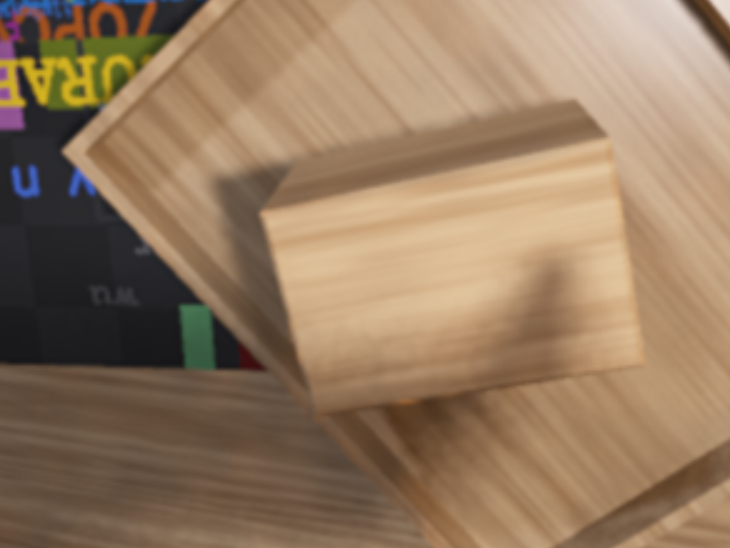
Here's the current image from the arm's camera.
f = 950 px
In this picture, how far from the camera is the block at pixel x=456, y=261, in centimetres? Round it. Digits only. 21
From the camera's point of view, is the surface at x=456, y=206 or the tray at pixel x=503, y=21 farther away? tray at pixel x=503, y=21
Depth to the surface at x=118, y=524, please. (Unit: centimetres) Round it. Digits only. 31
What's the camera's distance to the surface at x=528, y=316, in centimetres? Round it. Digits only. 21
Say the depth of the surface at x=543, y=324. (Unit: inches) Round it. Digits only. 8
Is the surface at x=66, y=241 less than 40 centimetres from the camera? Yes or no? Yes
